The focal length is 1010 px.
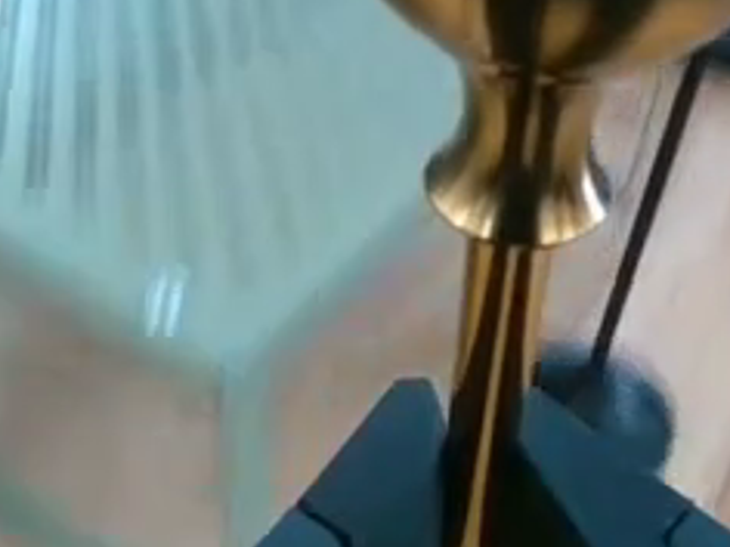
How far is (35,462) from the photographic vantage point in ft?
1.185

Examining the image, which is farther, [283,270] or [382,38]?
[382,38]

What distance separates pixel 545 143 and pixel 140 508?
0.313 m

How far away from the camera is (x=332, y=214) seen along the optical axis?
0.819ft

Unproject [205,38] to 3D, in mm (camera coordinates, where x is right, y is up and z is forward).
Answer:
(-50, 74, 315)

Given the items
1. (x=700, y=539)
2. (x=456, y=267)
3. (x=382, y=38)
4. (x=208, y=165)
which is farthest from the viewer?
(x=456, y=267)

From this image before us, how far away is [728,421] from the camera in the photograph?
401 millimetres

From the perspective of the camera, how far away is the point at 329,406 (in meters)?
0.393

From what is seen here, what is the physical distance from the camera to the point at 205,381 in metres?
0.208

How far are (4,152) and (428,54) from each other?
0.133m

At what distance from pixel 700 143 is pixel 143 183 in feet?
1.313

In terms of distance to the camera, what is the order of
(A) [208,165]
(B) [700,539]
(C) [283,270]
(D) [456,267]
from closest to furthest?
(B) [700,539] → (C) [283,270] → (A) [208,165] → (D) [456,267]

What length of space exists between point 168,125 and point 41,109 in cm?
3.6

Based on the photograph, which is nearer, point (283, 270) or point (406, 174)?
point (283, 270)

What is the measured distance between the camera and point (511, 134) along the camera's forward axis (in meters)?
0.063

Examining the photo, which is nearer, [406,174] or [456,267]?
[406,174]

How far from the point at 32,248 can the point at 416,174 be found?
0.323ft

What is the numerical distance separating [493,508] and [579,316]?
14.37 inches

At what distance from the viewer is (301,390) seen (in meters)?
0.398

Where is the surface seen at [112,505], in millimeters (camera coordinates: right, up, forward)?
(-87, -80, 349)

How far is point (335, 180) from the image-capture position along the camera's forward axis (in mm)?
262

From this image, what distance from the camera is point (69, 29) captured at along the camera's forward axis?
315 millimetres

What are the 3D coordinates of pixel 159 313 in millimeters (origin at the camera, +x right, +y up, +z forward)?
(-45, -9, 219)
